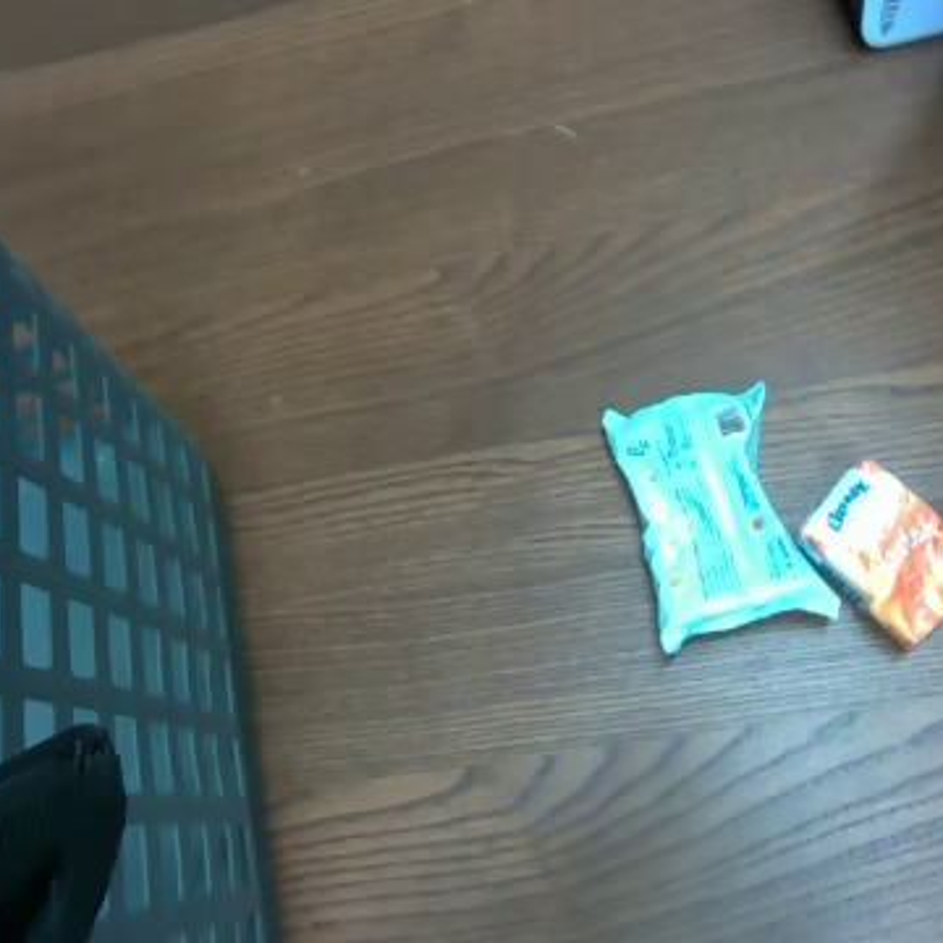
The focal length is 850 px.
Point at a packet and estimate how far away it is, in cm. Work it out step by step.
Position in the image: (732, 572)
Edge pixels: (689, 395), (749, 621)
Size in pixels = √((749 − 689)² + (621 − 395)²) = 234 px
Actual size ≈ 11.8 cm
Depth = focal length × actual size ÷ size in pixels = 850 × 11.8 ÷ 234 = 42.9 cm
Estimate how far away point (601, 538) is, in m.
0.436
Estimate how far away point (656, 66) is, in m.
0.536
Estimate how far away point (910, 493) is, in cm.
39.1
